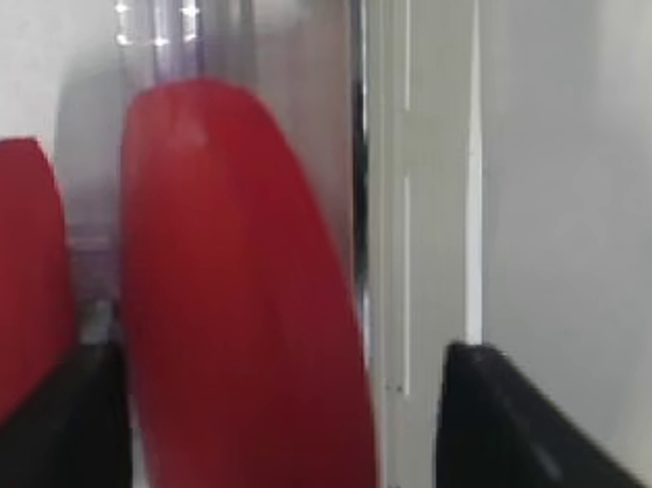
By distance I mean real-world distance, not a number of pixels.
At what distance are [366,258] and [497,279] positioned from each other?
0.077 feet

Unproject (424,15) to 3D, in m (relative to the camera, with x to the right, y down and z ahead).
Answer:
(0.016, -0.038, 0.166)

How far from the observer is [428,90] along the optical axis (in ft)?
0.558

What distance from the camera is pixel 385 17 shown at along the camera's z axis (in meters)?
0.165

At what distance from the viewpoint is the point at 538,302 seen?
184mm

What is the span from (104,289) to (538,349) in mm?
78

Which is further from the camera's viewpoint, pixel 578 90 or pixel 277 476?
pixel 578 90

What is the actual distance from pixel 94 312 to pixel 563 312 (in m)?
0.083

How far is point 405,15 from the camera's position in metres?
0.165

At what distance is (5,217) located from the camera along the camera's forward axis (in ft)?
0.406

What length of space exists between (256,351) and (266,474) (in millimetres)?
12

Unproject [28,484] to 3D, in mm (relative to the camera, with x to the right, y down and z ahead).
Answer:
(-25, 20, 86)

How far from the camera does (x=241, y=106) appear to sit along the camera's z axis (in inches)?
4.52

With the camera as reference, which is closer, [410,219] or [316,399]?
[316,399]

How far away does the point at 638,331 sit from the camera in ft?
0.612

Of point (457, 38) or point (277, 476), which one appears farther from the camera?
point (457, 38)

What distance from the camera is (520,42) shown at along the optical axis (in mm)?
169

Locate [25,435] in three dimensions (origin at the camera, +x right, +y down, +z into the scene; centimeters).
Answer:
(-2.7, 1.7, 9.4)

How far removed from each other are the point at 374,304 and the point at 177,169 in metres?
0.070

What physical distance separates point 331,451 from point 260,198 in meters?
0.026

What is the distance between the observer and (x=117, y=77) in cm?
16.7
